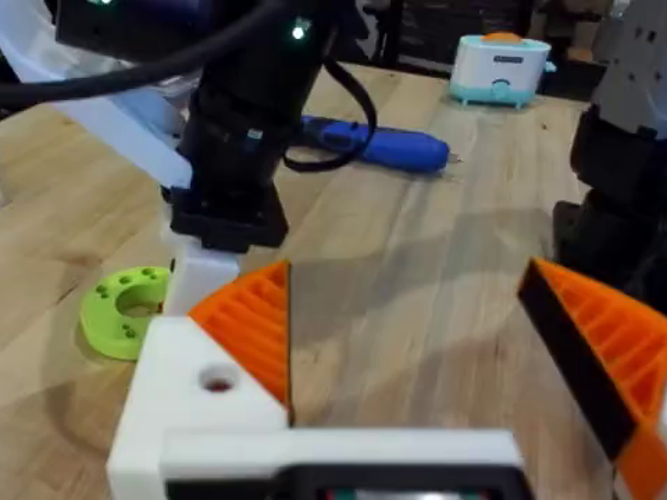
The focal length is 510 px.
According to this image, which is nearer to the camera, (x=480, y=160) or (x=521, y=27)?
(x=480, y=160)

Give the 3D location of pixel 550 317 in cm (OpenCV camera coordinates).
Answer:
(7.5, 2.3, 18.3)

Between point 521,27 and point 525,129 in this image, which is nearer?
point 525,129

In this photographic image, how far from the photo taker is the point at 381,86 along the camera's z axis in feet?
2.87

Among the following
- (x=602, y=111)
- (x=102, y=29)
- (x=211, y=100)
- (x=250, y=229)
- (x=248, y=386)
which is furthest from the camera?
(x=602, y=111)

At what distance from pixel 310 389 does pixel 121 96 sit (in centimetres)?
22.0

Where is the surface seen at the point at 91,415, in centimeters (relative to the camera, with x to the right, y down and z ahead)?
(-15.5, 10.6, 31.0)

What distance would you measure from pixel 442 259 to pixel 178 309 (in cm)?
27.1

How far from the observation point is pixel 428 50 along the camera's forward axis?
1844 mm

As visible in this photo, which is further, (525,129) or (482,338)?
(525,129)

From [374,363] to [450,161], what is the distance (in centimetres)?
36.5

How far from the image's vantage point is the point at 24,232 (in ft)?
1.49

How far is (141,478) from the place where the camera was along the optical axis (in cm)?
10.5

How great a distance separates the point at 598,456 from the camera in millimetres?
335

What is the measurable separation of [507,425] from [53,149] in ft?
1.88

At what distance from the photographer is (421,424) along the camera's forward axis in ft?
1.11

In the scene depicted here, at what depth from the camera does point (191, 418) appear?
0.375ft

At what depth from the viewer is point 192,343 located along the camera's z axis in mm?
139

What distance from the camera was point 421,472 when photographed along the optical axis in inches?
4.06

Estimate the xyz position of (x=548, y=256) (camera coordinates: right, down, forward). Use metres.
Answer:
(0.206, 0.006, 0.510)

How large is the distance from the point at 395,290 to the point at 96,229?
0.29 meters

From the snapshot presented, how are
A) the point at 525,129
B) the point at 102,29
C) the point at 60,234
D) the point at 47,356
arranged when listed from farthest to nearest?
the point at 525,129, the point at 60,234, the point at 47,356, the point at 102,29

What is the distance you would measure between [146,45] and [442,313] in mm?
308
